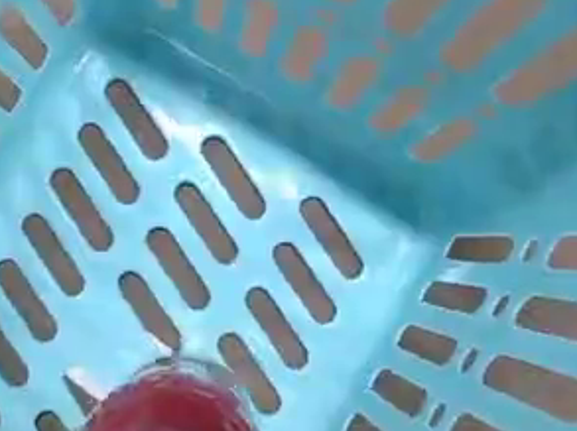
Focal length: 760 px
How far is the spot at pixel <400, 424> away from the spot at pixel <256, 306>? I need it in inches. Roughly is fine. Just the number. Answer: 3
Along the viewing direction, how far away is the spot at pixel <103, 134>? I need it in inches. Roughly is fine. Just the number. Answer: 12
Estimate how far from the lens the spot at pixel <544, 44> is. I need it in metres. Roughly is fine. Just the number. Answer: 0.19
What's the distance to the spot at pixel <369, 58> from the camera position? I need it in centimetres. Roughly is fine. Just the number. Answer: 24
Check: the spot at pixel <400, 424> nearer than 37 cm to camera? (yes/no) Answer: Yes.
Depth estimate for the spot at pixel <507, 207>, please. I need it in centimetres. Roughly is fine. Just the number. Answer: 26
